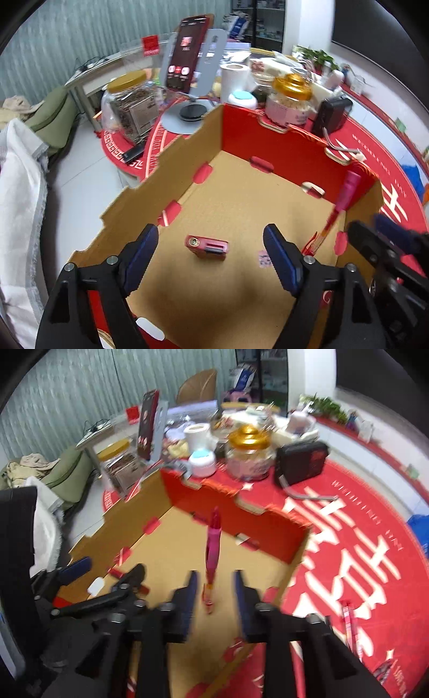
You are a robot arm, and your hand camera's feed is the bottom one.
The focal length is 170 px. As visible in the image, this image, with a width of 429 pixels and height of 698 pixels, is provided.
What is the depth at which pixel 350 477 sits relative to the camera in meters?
0.337

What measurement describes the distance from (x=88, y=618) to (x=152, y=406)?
356 millimetres

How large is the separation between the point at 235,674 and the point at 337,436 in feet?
5.879

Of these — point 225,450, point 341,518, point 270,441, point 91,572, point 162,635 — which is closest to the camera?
point 162,635

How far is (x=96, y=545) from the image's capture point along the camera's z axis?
207 millimetres

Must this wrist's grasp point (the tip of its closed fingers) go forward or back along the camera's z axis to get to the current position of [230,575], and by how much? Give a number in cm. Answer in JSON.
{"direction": "forward", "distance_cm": 9.2}

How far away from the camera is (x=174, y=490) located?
10.59 inches

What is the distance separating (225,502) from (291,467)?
0.179 metres

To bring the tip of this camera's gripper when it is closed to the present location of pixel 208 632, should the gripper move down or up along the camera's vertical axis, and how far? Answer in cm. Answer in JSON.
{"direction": "down", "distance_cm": 8.7}

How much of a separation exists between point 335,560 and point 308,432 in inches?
11.45

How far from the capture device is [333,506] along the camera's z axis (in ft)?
0.911

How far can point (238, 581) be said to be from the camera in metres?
0.106

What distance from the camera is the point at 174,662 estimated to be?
155 millimetres

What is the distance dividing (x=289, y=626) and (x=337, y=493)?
0.363 meters

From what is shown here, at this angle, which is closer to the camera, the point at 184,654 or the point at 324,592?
the point at 184,654

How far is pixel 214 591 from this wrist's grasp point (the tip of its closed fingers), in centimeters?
9.1

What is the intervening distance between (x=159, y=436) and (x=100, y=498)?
1292 millimetres

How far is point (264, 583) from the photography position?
0.687 feet

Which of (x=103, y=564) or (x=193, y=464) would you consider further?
(x=193, y=464)

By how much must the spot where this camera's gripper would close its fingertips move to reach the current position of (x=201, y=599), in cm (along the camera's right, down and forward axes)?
(-2.1, 5.1, 7.7)

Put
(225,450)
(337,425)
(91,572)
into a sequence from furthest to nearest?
(337,425) → (225,450) → (91,572)

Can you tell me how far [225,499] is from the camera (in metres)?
0.208

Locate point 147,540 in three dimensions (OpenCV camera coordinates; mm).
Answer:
(-121, 14, 274)

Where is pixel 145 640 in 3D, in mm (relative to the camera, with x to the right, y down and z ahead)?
(-30, 46, 55)

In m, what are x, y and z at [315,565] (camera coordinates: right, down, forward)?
(0.148, 0.050, 0.213)

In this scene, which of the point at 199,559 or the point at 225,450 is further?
the point at 225,450

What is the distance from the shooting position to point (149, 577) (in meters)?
0.232
